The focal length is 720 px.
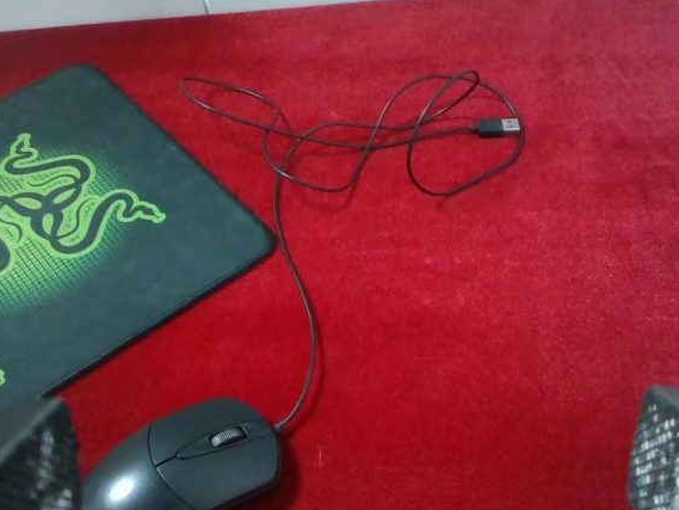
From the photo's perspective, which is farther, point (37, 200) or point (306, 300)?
point (37, 200)

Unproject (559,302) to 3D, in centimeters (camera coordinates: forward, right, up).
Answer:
(43.2, 13.0, -2.8)

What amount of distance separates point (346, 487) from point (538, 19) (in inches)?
17.17

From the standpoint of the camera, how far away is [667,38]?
1.944 ft

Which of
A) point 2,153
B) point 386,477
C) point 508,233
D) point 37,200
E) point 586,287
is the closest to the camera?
point 386,477

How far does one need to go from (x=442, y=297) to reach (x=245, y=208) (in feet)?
0.49

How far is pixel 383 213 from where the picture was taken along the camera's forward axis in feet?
1.59

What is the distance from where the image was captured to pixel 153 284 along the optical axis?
1.475ft

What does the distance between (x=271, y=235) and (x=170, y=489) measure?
18.9 cm

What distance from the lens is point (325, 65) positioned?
59.1 centimetres

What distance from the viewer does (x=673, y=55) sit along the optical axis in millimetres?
578

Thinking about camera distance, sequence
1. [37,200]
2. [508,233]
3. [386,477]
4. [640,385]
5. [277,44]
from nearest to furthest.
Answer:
[386,477], [640,385], [508,233], [37,200], [277,44]

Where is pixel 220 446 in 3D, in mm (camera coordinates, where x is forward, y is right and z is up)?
(350, -58, -93)

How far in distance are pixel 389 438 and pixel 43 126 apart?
36.3cm

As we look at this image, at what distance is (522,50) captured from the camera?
0.59 m

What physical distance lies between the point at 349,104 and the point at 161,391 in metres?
0.27

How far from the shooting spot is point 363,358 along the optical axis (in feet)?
1.35

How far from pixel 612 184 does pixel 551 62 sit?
13.6 cm

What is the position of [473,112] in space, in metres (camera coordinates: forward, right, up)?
(0.544, 0.100, 0.106)

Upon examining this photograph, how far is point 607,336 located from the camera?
0.42 meters

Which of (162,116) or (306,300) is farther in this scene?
(162,116)

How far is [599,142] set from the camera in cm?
51.9

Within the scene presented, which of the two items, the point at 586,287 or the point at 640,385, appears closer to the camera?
the point at 640,385
